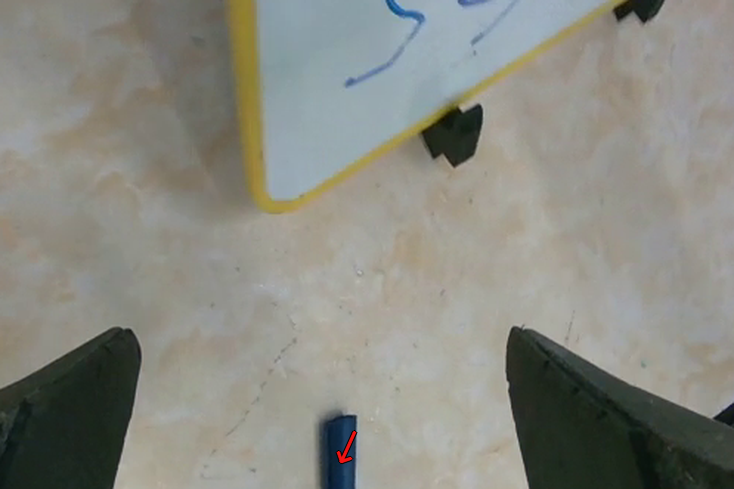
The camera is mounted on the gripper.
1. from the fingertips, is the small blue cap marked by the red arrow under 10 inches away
yep
